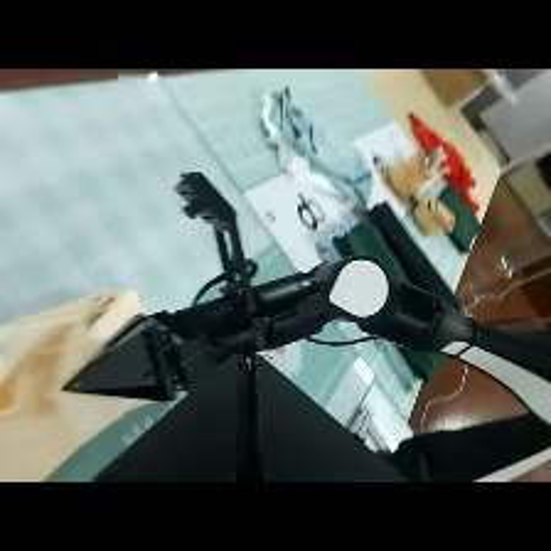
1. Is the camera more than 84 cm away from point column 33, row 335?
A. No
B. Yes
A.
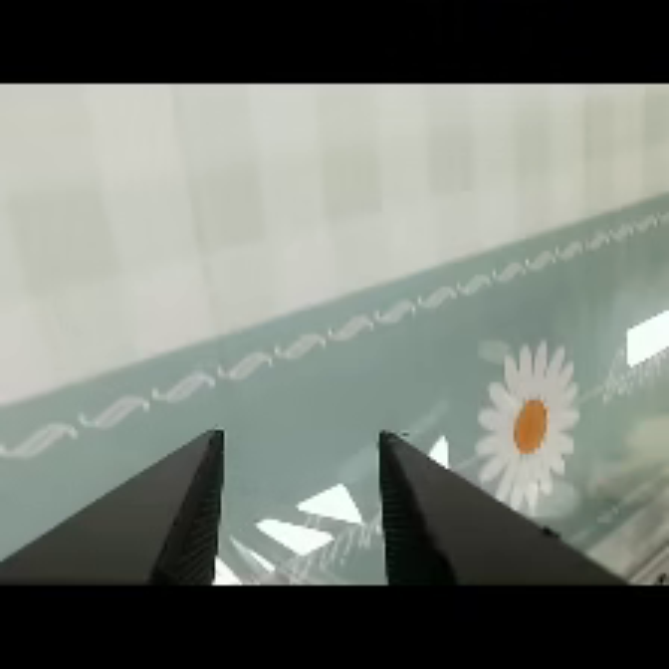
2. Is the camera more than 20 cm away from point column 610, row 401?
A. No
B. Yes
B.
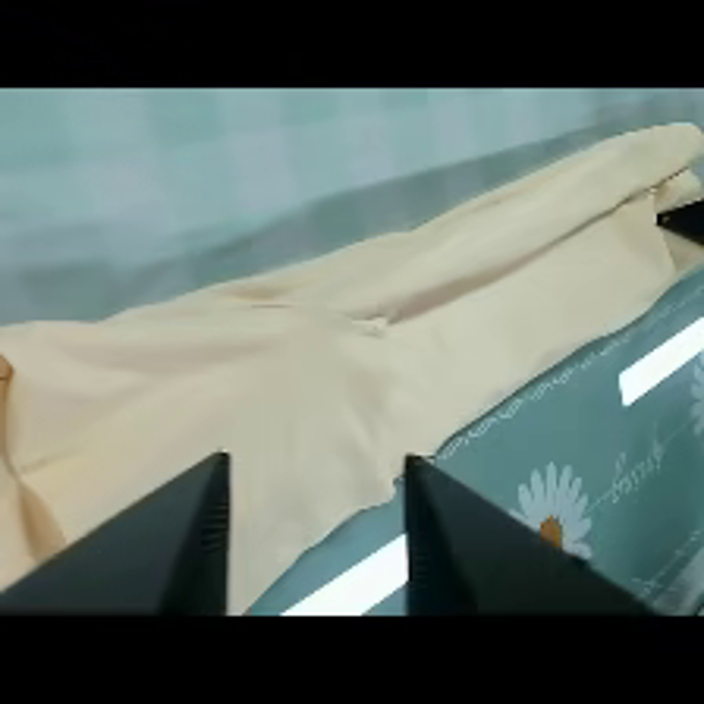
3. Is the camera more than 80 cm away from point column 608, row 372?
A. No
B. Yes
A.
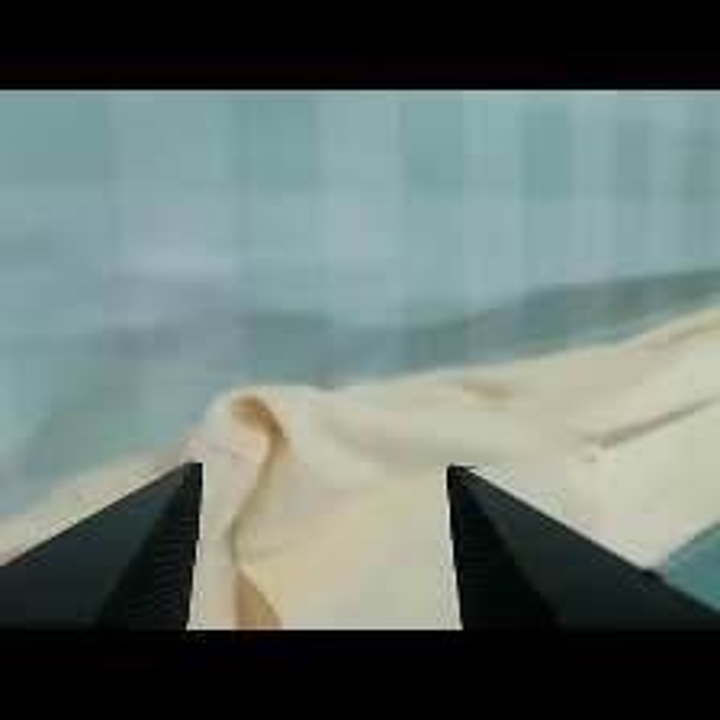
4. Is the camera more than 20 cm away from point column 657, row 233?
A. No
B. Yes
B.
